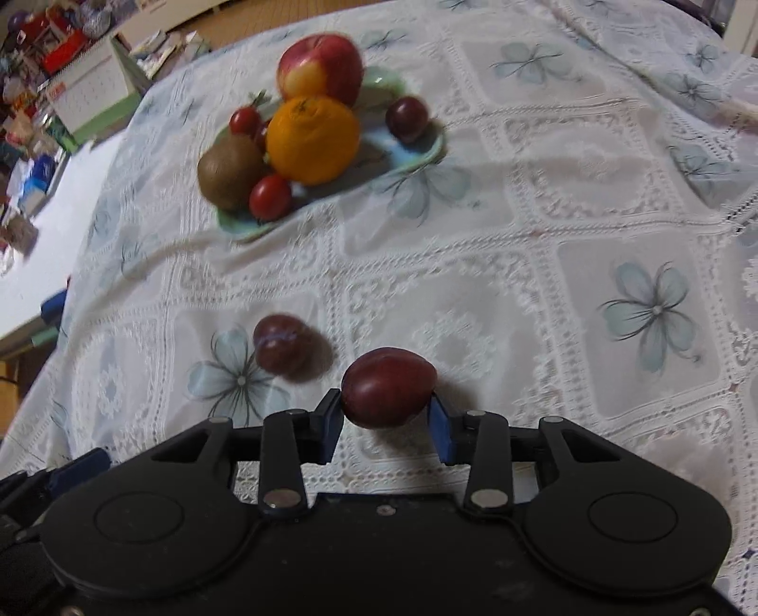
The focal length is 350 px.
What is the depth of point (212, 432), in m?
0.076
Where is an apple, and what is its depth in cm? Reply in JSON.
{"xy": [320, 67], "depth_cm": 21.7}
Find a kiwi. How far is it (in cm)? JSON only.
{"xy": [230, 171], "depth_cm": 22.9}
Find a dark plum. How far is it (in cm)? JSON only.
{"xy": [406, 119], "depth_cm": 23.4}
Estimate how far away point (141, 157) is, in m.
0.357
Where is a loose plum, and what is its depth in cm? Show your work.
Pixel: (282, 344)
Opposite edges: (283, 313), (283, 375)
Apparent span = 375 - 313 = 62 px
Real span ≈ 3.5 cm
Depth = focal length × real span / apparent span = 350 × 3.5 / 62 = 19.8 cm
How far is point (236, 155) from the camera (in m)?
0.230
